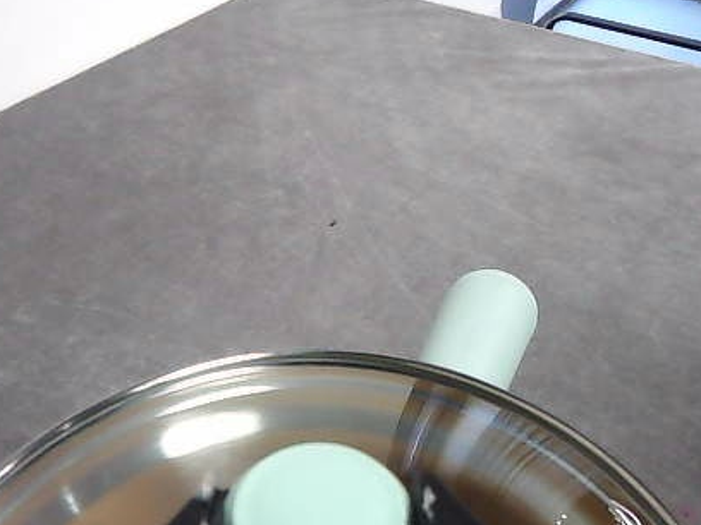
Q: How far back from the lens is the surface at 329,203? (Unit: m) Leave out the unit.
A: 0.512
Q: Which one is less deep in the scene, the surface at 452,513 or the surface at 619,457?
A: surface at 452,513
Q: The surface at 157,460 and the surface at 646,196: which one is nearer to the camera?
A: surface at 157,460
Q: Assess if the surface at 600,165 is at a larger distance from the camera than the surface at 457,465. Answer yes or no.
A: Yes
